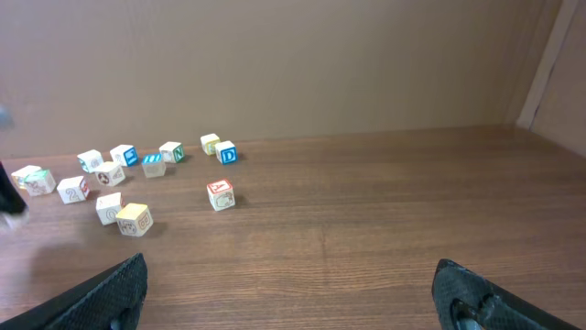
- gripper opening for the yellow-topped cube seen at column 134, row 218 (meters): 0.042
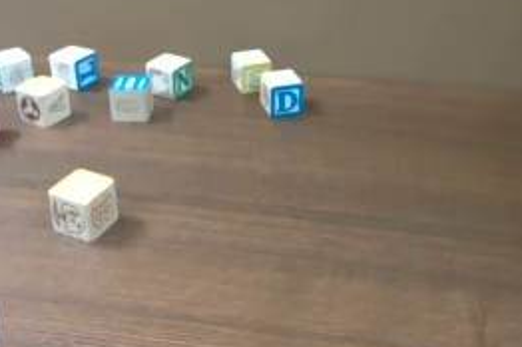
- gripper opening for the toy block (meters): 0.042
